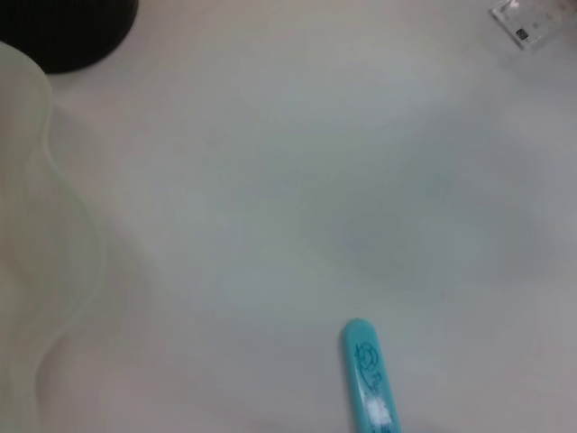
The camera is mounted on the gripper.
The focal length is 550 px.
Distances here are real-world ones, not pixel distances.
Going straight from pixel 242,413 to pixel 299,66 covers 16 cm.
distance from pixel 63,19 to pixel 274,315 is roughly 15 cm
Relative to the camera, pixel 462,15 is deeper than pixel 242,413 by 4 cm.
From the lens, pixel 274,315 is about 24 cm away.
